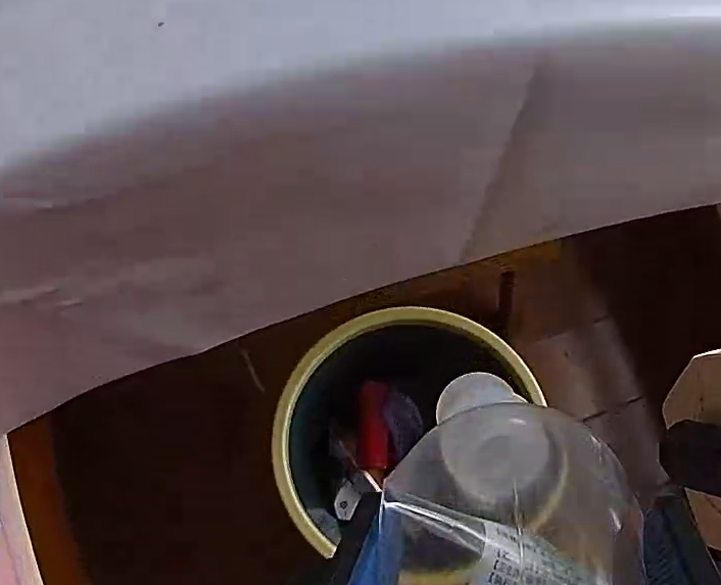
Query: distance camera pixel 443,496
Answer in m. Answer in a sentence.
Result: Pixel 443,496 lies at roughly 0.121 m from the camera.
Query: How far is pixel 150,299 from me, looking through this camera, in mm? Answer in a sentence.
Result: The range from the camera to pixel 150,299 is 227 mm.
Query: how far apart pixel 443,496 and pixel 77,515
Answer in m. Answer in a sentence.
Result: The actual distance between pixel 443,496 and pixel 77,515 is close to 0.820 m.
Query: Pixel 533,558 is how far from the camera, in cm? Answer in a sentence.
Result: From the lens, pixel 533,558 is about 10.8 cm away.
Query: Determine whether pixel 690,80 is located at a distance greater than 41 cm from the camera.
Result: no
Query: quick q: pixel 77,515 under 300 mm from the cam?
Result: no
